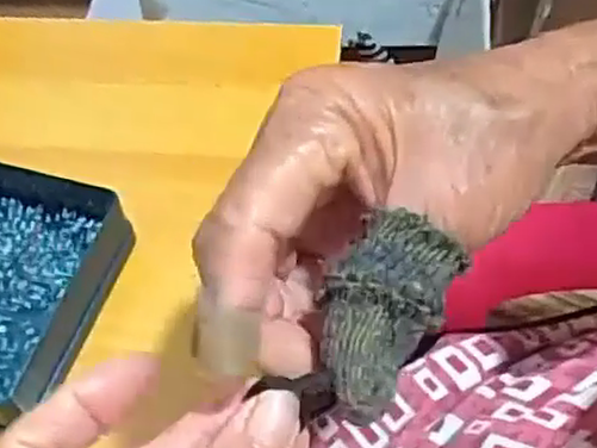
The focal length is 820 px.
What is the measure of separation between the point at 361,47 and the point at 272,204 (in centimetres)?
73.3

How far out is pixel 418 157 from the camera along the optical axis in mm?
222

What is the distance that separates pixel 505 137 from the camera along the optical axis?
0.23 m

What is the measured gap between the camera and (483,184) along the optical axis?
0.744 ft

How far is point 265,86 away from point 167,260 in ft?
0.37

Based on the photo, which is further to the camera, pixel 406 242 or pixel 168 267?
pixel 168 267

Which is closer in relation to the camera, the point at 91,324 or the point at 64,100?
the point at 91,324

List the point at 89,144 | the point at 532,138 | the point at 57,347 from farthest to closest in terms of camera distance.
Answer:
the point at 89,144 > the point at 57,347 > the point at 532,138

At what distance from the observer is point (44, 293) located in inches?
13.94

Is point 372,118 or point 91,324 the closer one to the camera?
point 372,118

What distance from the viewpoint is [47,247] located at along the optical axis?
0.37 m

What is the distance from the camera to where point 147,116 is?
423mm

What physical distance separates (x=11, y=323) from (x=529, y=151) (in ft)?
0.75

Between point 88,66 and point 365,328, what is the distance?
0.928 ft

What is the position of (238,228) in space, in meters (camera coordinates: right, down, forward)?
(-0.015, 0.001, 0.210)

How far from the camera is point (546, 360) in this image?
0.38 metres

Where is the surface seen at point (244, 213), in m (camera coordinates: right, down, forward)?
(-0.014, -0.003, 0.210)

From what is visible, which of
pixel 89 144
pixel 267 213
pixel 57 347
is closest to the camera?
pixel 267 213

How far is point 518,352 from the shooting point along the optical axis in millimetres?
394

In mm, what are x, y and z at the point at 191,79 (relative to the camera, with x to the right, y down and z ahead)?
(-57, -76, 433)

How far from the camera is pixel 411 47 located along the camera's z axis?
37.11 inches

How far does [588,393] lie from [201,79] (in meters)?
0.24
